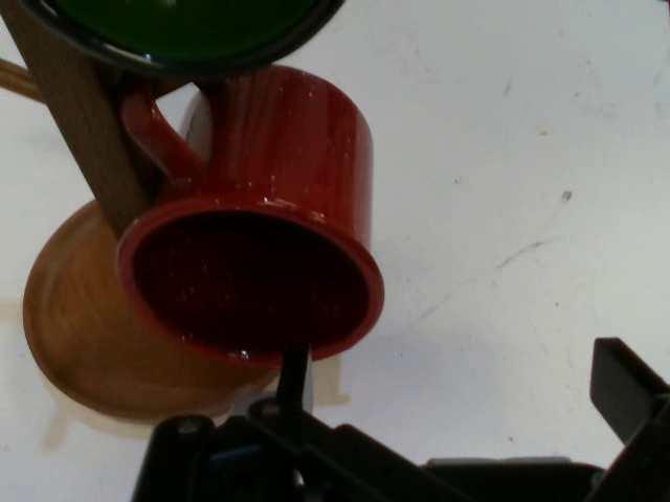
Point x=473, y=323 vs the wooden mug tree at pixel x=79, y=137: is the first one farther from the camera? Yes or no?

yes

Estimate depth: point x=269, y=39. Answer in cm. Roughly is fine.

16 centimetres

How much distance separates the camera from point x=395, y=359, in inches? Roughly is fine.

12 inches

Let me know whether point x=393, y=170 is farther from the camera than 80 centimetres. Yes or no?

no

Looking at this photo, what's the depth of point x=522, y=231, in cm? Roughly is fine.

35 centimetres

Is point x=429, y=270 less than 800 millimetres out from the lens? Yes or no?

yes

